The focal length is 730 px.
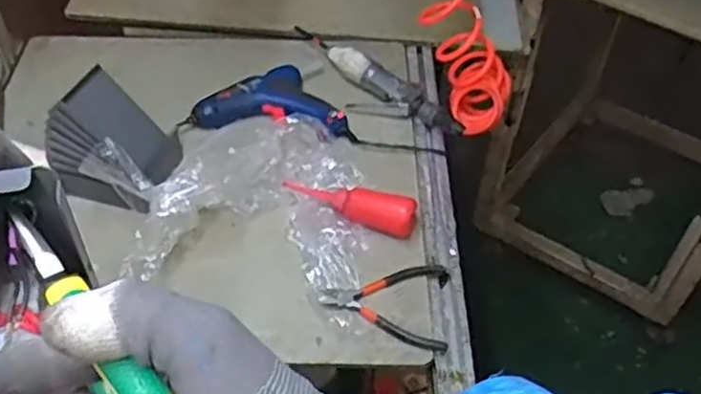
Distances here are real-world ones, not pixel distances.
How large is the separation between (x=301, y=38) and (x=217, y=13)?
247 millimetres

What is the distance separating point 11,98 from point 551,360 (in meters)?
1.36

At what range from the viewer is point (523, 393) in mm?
294

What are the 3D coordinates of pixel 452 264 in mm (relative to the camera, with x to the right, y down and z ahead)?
(127, 86, 906)

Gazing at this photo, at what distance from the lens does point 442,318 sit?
851 millimetres

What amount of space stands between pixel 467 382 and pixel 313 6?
2.771 ft

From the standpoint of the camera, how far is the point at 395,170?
1015mm

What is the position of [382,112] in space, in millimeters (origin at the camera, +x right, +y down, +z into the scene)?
(46, -124, 1099)

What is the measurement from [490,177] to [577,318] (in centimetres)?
43.3

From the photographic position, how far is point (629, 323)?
1840mm

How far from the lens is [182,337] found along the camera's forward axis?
0.23 metres

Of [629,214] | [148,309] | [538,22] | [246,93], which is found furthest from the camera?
[629,214]

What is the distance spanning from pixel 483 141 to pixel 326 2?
54.2cm

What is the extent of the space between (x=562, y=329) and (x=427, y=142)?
3.200 ft

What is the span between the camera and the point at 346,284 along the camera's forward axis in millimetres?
859

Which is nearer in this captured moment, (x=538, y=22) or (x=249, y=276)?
(x=249, y=276)

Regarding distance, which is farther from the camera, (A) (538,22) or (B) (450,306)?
(A) (538,22)

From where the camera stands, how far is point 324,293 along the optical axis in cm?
85.0

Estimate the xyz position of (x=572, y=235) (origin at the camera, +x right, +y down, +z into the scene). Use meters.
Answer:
(0.642, 0.117, 2.127)

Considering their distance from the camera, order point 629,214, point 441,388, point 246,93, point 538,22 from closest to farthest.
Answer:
point 441,388
point 246,93
point 538,22
point 629,214

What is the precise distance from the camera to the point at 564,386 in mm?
1801

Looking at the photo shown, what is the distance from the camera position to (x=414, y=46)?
1.25 meters

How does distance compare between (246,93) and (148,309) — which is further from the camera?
(246,93)
